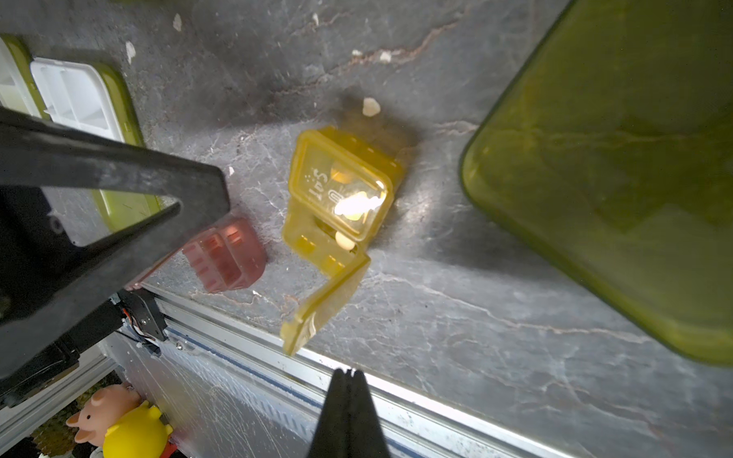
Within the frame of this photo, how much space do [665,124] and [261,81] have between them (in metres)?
0.146

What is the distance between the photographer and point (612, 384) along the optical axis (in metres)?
0.118

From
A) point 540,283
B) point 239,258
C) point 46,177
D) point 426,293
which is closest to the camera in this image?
point 46,177

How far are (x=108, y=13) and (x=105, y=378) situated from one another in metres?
0.800

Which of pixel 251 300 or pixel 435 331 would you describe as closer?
pixel 435 331

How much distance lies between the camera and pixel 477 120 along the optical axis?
9.8cm

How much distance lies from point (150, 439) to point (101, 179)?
751 mm

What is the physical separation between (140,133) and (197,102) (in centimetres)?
7.4

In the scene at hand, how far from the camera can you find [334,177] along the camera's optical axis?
0.104m

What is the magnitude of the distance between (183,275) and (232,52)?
207mm

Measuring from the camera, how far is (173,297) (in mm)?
290

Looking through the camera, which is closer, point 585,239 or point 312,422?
point 585,239

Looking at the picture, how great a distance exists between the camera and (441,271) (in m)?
0.130

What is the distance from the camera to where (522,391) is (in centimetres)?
13.9

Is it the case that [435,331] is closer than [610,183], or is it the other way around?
[610,183]

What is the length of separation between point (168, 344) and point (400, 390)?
0.335 meters

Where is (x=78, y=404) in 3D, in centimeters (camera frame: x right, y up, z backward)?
(-66.3, -37.7, -59.4)

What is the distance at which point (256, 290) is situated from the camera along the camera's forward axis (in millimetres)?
208

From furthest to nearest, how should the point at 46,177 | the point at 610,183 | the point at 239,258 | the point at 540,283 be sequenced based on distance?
the point at 239,258
the point at 540,283
the point at 610,183
the point at 46,177

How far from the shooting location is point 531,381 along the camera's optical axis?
0.134m

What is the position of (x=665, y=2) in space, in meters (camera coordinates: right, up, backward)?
(0.073, 0.052, -0.070)

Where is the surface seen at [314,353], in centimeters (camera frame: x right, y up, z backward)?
(-4.1, -8.9, -20.8)

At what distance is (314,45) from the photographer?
0.111m
